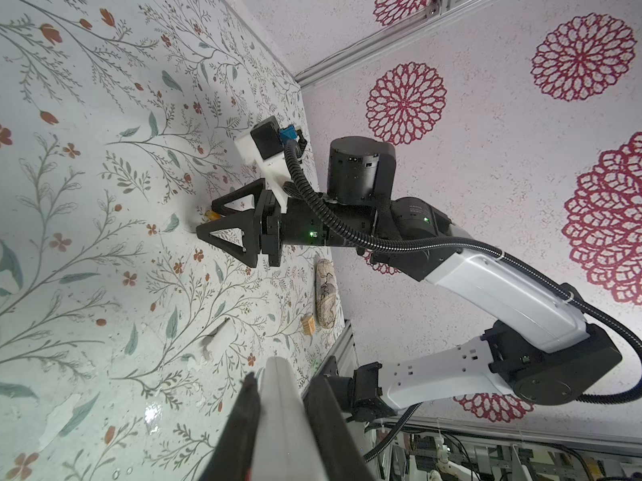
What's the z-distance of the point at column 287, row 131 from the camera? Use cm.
Close to 28cm.
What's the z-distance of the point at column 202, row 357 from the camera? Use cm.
Close to 30cm.
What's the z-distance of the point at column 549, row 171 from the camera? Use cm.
Close to 71cm.
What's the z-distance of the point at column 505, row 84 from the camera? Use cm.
Close to 72cm.
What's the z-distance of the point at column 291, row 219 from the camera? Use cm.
Close to 31cm.
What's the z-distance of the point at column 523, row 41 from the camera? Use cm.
Close to 70cm.
